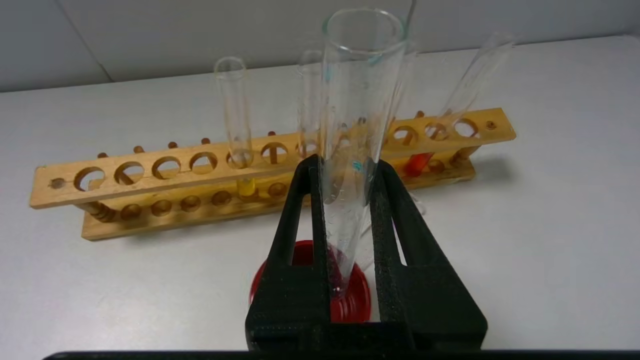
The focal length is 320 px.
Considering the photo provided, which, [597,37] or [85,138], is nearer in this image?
[85,138]

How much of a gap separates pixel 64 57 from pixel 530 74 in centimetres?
63.0

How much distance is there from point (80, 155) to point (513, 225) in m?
0.490

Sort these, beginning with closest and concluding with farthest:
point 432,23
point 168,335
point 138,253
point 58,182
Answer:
point 58,182
point 168,335
point 138,253
point 432,23

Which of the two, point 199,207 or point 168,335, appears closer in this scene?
point 168,335

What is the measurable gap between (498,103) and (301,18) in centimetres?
28.7

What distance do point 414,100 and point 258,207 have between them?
254 mm

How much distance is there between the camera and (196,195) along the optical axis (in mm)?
332

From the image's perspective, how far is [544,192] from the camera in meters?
0.369

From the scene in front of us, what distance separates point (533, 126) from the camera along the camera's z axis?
0.419 metres

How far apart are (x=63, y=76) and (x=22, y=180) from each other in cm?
15.0

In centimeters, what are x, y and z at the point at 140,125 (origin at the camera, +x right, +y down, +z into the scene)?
(-21.5, -6.3, 39.1)

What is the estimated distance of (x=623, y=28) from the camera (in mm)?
513

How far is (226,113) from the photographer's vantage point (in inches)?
8.28

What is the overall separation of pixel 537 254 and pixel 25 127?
23.47 inches

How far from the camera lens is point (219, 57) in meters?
0.432

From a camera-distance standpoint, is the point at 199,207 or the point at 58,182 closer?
the point at 58,182

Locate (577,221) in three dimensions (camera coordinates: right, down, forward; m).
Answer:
(0.287, 0.049, 0.352)

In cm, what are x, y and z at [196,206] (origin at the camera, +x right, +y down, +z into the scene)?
(-12.2, 3.0, 32.7)

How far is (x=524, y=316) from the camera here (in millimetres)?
300

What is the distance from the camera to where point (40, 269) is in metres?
0.302

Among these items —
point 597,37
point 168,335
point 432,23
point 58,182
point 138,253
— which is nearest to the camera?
point 58,182

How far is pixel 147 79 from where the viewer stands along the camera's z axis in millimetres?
430
